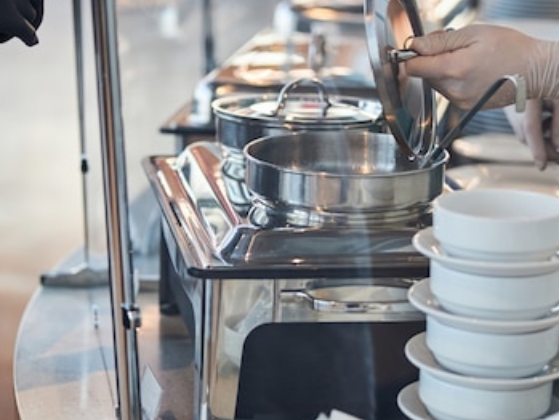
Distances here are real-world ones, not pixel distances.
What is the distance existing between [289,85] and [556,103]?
1.22 feet

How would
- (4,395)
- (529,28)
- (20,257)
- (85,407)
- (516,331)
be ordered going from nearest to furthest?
(516,331), (85,407), (529,28), (4,395), (20,257)

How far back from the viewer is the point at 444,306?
1.09m

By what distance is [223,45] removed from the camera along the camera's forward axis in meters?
2.75

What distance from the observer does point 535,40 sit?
4.36ft

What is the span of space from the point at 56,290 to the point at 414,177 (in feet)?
2.55

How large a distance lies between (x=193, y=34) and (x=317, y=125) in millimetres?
1283

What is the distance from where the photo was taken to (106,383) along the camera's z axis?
1.47m

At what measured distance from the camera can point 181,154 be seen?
61.5 inches

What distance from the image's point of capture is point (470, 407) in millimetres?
1081

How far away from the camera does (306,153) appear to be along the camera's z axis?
1.34 meters

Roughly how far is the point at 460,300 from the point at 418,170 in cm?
20

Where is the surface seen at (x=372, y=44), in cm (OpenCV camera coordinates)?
(9, -16, 125)

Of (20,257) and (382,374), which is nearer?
(382,374)

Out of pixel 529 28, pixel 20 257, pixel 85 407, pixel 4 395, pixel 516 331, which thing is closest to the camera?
pixel 516 331

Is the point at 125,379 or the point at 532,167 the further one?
the point at 532,167

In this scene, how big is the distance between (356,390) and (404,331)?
3.0 inches

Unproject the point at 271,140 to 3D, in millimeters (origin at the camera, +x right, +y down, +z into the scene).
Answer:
(-9, -73, 1339)

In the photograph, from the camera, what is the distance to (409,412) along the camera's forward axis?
1125 mm

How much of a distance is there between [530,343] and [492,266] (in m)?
0.09

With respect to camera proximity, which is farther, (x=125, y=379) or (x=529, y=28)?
(x=529, y=28)

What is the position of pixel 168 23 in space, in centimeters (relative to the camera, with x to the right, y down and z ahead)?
(-22, -37, 255)

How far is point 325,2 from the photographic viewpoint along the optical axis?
275 centimetres
